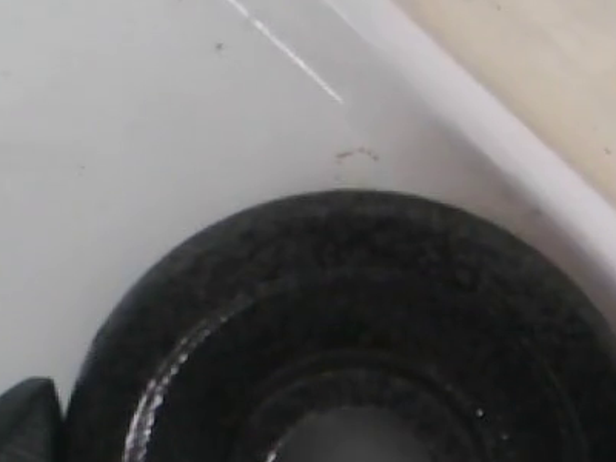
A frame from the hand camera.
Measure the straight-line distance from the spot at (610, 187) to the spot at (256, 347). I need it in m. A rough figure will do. 0.06 m.
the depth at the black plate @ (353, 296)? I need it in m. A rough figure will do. 0.11 m.
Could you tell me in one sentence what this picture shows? A close-up of a dark, speckled, ring-like round object on a pale, slightly marked surface with a raised whitish edge, beyond which is a beige area in the top right corner.
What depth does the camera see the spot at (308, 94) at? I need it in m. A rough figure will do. 0.12 m.
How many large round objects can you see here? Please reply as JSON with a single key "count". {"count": 1}
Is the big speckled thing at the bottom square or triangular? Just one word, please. Round
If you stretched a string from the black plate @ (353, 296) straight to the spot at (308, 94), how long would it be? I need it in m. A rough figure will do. 0.03 m.
